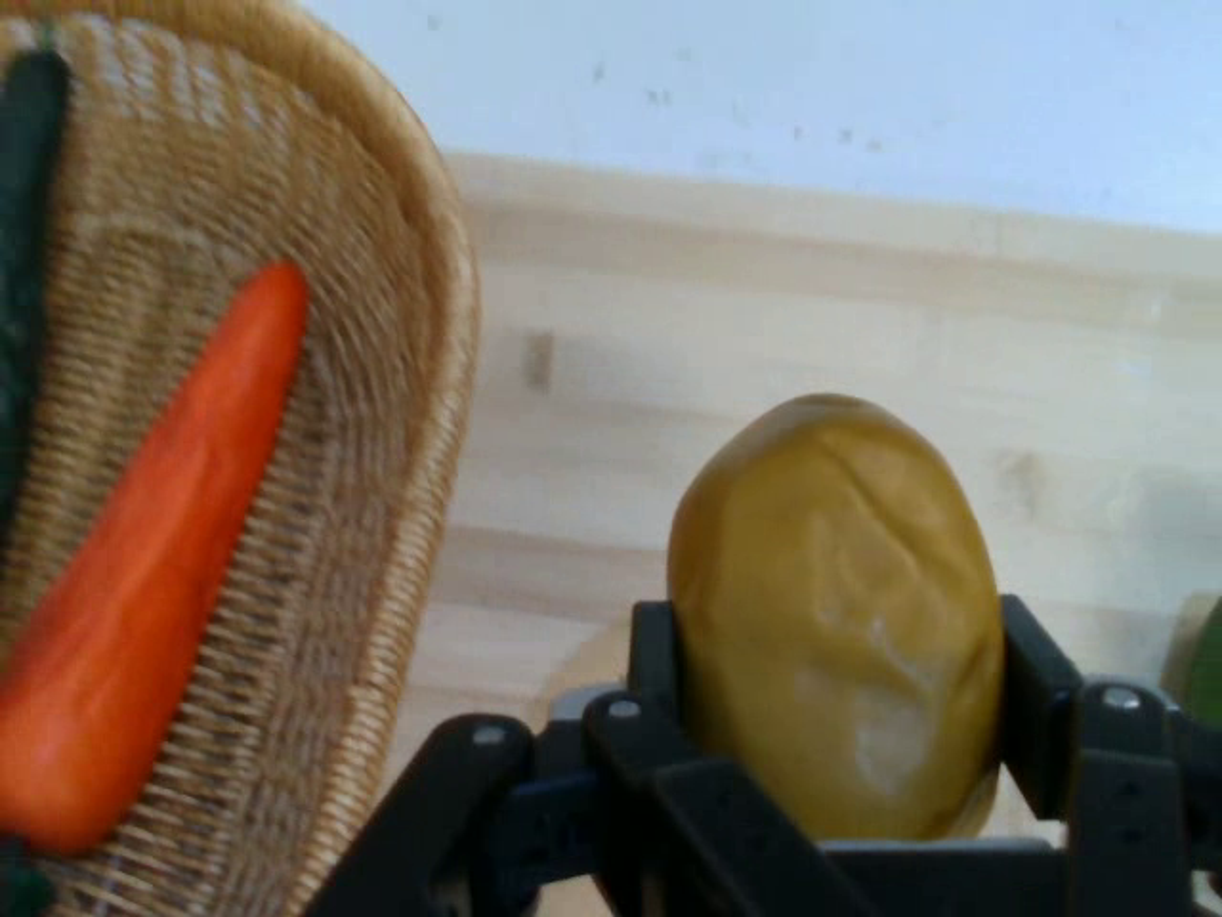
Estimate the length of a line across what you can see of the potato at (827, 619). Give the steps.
Actual size ≈ 4.6 cm
Opposite edges: (676, 626), (1000, 611)
Size in pixels = sqrt((1000 - 676)^2 + (626 - 611)^2) = 324 px
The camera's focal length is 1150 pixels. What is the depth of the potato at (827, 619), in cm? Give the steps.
Distance = focal length * actual size / size in pixels = 1150 * 4.6 / 324 = 16.3 cm
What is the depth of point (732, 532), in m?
0.167
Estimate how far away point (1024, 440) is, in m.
0.355
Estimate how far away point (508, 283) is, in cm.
37.7
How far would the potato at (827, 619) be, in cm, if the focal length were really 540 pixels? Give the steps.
Distance = focal length * actual size / size in pixels = 540 * 4.6 / 324 = 7.7 cm
